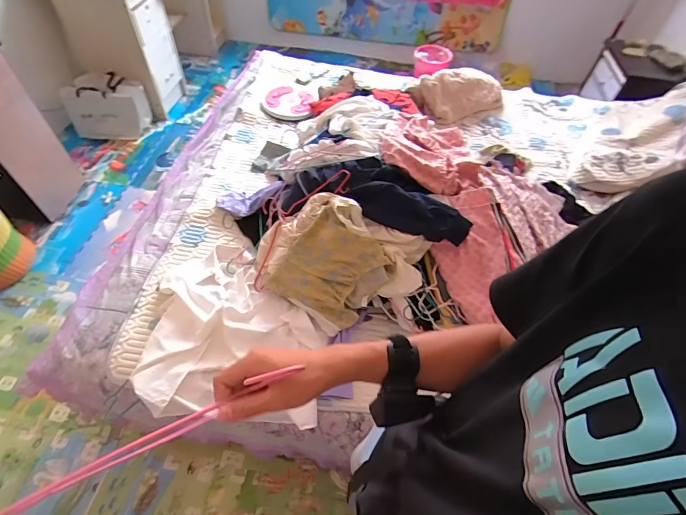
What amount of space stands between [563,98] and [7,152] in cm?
251.4

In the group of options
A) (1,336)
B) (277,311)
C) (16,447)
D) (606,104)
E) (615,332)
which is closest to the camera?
(615,332)

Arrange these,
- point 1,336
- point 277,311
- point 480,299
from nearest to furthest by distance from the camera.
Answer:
point 480,299 < point 277,311 < point 1,336

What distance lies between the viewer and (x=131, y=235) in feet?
4.112

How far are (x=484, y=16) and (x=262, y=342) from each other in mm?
2395

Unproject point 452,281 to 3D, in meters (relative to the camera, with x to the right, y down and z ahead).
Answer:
(0.301, 0.067, 1.017)

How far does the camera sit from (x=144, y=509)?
1.139 metres

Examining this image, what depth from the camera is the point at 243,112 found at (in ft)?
5.422

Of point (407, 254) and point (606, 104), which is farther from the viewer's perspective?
point (606, 104)

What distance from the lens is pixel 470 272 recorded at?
101.5cm

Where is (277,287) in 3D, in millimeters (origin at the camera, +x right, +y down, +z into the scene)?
(-185, 84, 1047)

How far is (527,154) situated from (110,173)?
6.868ft

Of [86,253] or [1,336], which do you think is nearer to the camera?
[1,336]

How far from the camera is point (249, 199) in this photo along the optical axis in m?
1.297

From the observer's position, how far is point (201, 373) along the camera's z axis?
947 millimetres

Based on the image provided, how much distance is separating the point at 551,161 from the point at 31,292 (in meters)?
2.250

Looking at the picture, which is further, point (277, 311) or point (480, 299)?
point (277, 311)

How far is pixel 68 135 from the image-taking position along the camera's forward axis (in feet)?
7.010

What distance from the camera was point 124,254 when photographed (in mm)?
1189

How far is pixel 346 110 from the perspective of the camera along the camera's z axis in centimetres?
137.8

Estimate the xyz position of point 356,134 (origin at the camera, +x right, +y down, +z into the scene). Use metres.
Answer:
(0.043, -0.388, 1.164)

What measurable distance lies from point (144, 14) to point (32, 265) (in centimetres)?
146.2

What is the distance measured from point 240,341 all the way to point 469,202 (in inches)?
29.62
